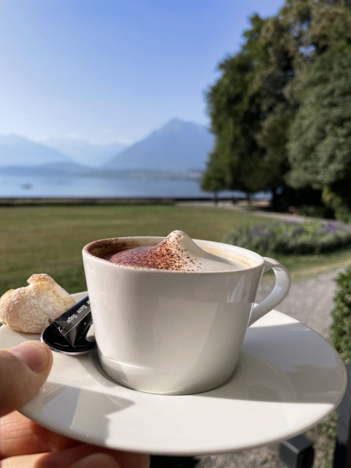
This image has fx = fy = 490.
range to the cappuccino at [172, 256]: 0.251 m
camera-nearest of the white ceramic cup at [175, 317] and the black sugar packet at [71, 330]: The white ceramic cup
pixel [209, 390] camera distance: 0.240 m
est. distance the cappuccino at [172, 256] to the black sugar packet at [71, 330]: 0.071 m
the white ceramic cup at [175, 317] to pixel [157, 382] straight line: 0.036 m
